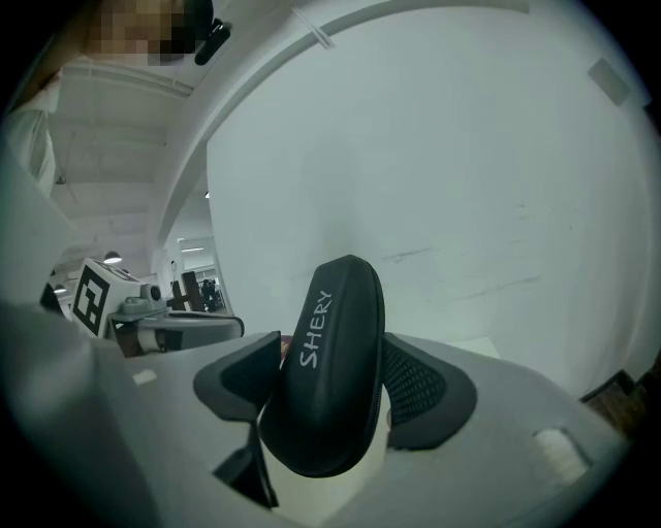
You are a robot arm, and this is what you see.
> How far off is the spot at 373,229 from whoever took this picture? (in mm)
I'd say 416 mm.
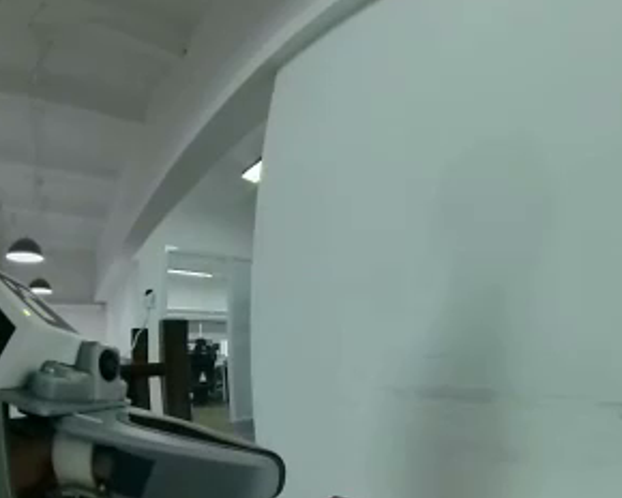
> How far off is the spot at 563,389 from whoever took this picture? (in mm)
I'd say 305 mm.
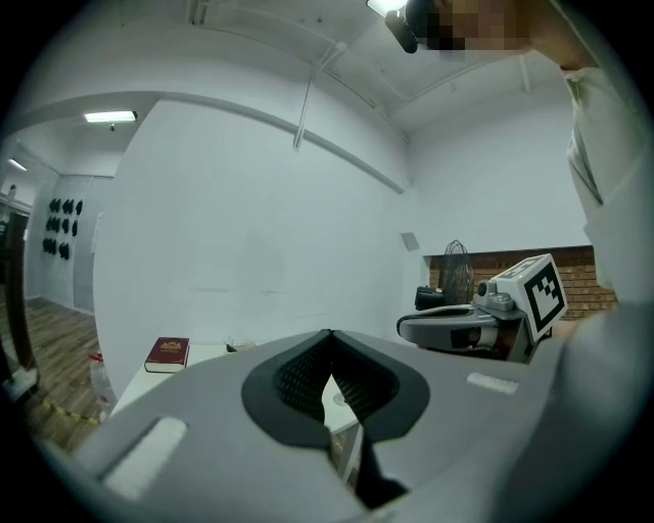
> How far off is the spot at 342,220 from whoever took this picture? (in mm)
I'd say 1037 mm.
